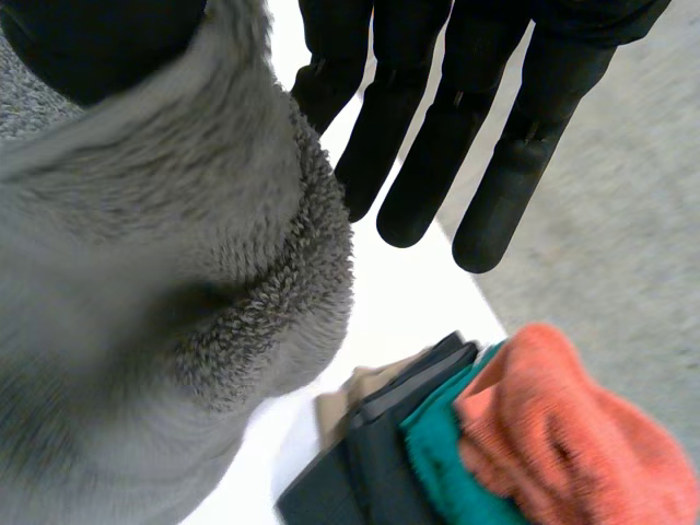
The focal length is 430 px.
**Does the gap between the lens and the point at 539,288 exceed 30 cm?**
yes

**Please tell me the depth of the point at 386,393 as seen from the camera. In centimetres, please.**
33.8 cm, roughly.

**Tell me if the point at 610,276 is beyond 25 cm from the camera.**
yes

